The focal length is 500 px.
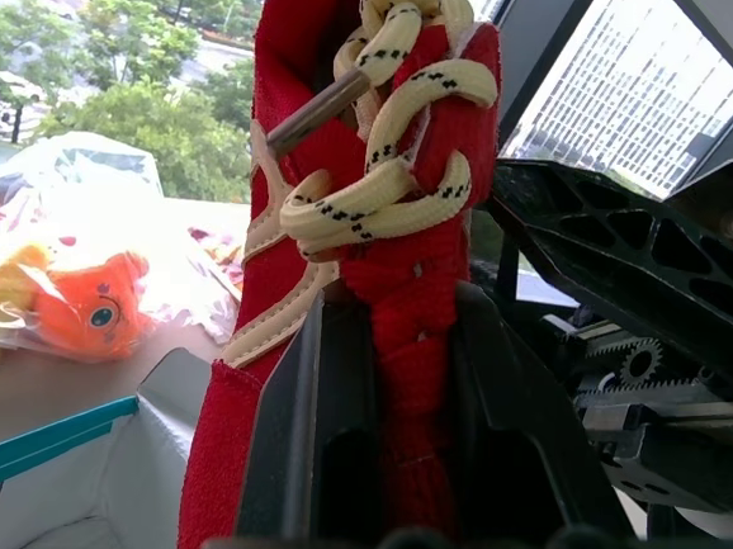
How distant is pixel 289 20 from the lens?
4.17 inches

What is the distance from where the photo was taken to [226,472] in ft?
0.313

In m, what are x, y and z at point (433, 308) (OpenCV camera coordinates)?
(0.009, 0.005, 0.071)

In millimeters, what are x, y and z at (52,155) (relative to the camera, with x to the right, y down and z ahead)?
(-275, -105, 421)

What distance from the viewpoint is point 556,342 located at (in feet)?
0.491

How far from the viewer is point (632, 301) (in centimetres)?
9.5

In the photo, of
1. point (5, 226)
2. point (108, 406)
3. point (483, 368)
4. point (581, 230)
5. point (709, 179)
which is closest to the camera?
point (483, 368)

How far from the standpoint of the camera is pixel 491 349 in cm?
6.6

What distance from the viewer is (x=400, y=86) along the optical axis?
0.246 feet

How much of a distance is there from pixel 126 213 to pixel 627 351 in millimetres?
412

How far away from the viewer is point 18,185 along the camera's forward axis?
0.378 metres

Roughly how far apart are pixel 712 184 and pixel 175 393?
10.29 inches

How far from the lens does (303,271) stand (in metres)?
0.104

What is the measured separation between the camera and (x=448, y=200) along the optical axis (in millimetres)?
71

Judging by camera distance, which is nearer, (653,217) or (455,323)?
(455,323)

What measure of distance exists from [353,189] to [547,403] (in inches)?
1.51

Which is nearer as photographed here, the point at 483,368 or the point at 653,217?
the point at 483,368

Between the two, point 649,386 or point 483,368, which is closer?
point 483,368

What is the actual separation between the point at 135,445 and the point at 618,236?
25.6 cm

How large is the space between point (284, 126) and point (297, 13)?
0.034 m

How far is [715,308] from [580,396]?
0.156ft

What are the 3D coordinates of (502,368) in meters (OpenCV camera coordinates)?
(0.017, 0.012, 0.064)

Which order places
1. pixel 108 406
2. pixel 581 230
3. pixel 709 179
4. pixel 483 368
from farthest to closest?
pixel 108 406 > pixel 709 179 > pixel 581 230 > pixel 483 368
